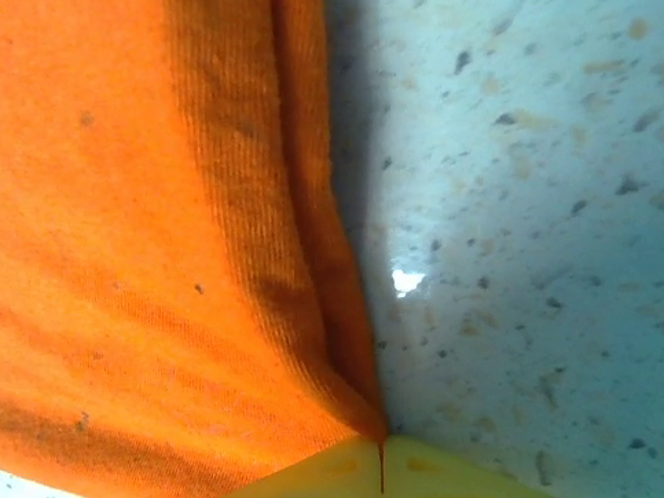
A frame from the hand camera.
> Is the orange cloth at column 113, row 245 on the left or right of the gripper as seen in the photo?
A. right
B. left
B
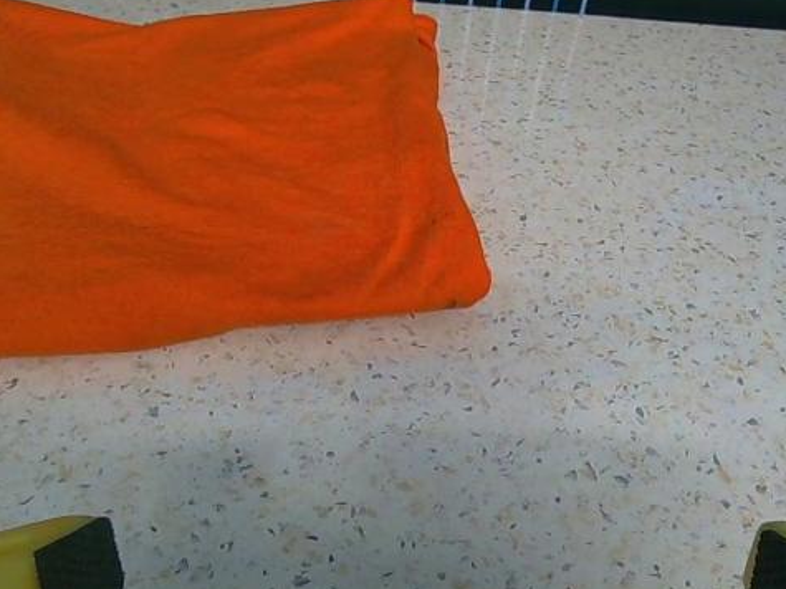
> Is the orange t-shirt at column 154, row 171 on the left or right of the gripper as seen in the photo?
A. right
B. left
B
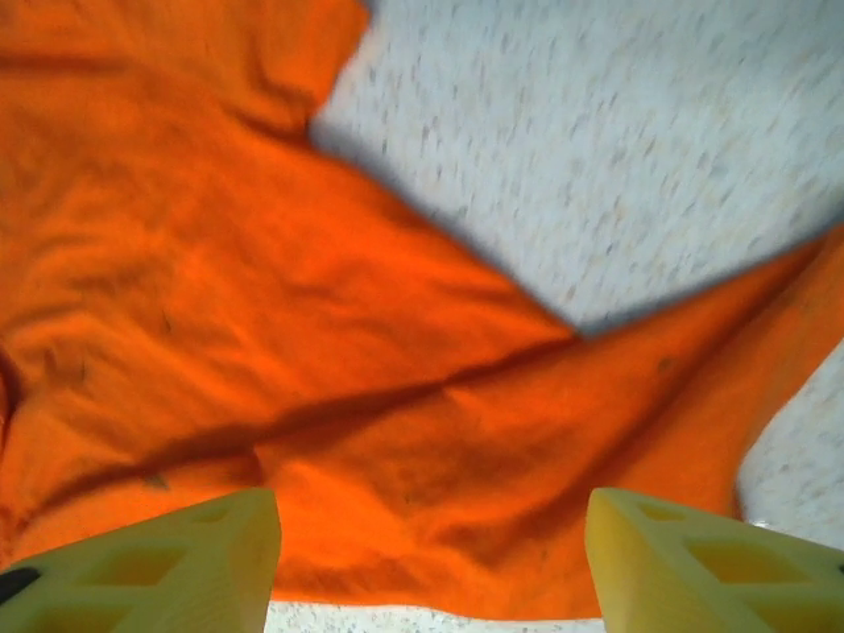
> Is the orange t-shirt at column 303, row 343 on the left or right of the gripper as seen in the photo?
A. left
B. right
A
